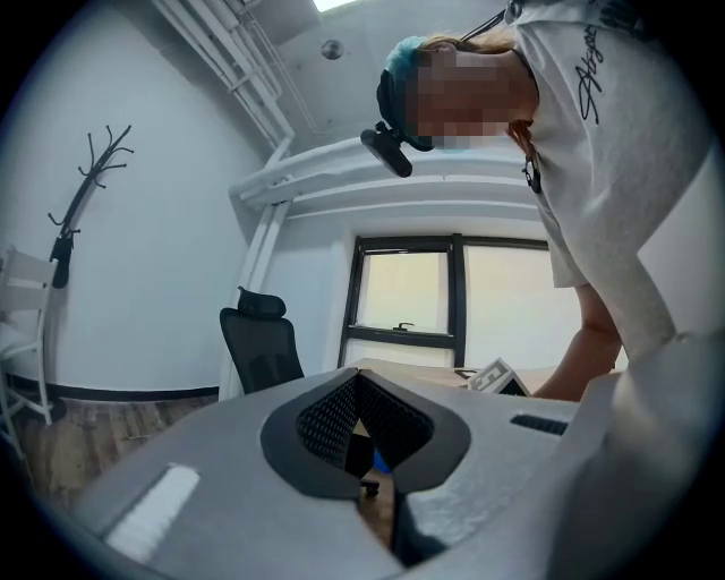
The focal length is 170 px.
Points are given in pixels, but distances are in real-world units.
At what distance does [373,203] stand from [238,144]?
164.4cm

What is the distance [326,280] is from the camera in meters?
1.332

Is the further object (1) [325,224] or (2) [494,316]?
(1) [325,224]

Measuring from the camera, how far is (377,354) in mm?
1370

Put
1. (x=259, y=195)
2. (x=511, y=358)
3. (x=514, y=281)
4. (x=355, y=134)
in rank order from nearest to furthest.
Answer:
(x=511, y=358) → (x=514, y=281) → (x=259, y=195) → (x=355, y=134)

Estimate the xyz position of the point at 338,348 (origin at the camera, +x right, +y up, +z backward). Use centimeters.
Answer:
(-18.5, -51.5, -135.3)

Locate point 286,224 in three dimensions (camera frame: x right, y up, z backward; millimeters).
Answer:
(-804, 658, -1712)

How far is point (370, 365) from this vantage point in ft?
2.843

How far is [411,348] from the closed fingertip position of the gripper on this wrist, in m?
1.334

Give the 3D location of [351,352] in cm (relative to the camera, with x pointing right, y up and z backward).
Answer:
(-7.8, -58.8, -143.8)

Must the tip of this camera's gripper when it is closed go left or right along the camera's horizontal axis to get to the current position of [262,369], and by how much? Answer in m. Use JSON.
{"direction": "left", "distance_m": 0.482}

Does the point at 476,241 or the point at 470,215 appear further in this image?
the point at 476,241

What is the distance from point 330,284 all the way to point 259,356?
0.718 meters

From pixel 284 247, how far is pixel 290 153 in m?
1.361

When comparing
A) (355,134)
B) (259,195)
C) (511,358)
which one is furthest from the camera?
(355,134)

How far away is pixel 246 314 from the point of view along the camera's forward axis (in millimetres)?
808

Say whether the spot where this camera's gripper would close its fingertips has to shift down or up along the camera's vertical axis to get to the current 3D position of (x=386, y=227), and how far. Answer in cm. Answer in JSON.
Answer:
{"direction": "up", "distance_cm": 57.0}

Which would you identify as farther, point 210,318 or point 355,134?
point 355,134

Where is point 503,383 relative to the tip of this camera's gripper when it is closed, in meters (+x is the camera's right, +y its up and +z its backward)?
(0.151, -0.056, -0.033)

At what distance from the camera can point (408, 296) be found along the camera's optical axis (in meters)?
1.449

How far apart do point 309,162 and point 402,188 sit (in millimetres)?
750

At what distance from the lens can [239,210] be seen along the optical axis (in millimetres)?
1508

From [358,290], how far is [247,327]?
0.981 m

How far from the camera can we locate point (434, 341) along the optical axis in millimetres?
1233

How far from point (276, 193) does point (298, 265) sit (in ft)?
2.348

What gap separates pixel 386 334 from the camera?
136.0 centimetres

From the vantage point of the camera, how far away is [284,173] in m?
1.173
